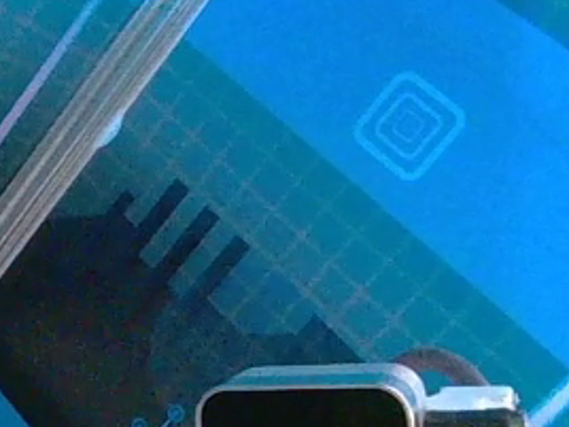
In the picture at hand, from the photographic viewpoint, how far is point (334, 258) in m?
0.77

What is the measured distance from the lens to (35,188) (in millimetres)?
854

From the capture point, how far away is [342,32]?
2.592ft

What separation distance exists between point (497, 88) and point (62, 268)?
459mm

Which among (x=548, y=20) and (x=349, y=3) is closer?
(x=548, y=20)

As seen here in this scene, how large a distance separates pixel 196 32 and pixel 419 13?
0.707 feet

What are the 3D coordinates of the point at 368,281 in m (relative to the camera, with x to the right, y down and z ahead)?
(0.073, 0.062, 0.760)

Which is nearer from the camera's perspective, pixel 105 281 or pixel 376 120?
pixel 376 120

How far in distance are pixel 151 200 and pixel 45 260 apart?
0.14 m

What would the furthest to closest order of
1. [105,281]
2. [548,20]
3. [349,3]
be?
[105,281], [349,3], [548,20]

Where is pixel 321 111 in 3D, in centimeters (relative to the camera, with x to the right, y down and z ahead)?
(3.2, -9.3, 79.0)

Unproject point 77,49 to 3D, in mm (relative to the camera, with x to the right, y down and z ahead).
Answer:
(-202, -159, 800)

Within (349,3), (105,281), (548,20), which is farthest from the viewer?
(105,281)

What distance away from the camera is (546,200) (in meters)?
0.72

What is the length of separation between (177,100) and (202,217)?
12.2 centimetres

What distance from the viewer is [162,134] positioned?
84.0 cm

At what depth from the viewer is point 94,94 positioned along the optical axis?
2.757 ft

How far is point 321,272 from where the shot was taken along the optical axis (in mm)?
774

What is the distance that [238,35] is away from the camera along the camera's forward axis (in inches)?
32.37

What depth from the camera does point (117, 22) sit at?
32.23 inches

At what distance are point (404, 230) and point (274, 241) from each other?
0.393 ft

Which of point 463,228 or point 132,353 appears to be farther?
point 132,353

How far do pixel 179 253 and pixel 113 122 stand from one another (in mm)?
157
